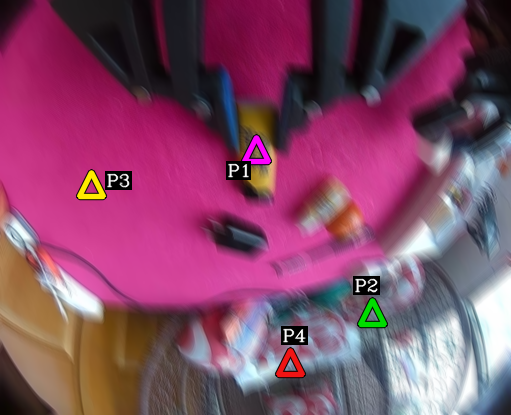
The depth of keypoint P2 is 489 mm.
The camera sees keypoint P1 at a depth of 118 mm.
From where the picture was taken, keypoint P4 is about 638 mm away.
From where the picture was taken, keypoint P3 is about 125 mm away.
